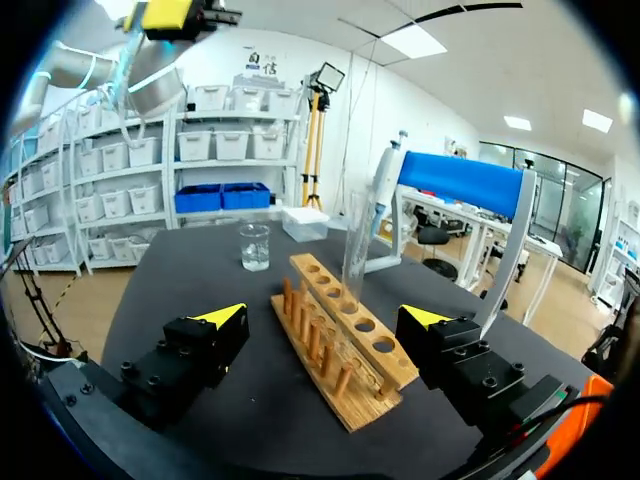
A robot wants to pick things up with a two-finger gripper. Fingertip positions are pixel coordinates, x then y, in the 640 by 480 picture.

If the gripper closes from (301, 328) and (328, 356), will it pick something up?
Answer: No

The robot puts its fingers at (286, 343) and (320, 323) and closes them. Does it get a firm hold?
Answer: No

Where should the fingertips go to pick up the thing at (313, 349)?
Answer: [[303, 348], [324, 335]]

